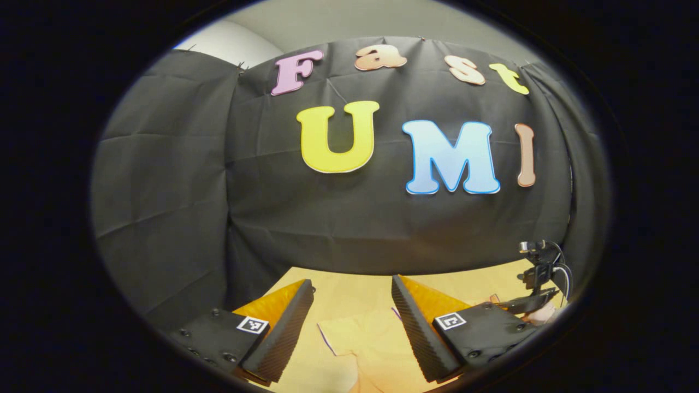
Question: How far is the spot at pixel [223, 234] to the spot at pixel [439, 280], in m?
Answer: 1.128

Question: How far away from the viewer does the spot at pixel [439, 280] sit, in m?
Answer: 0.570

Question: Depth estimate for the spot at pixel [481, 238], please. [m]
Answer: 0.547

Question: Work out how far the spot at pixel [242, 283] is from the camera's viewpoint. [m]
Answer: 0.844

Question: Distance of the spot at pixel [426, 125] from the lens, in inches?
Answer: 23.7

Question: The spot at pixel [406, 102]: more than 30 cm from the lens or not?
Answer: yes

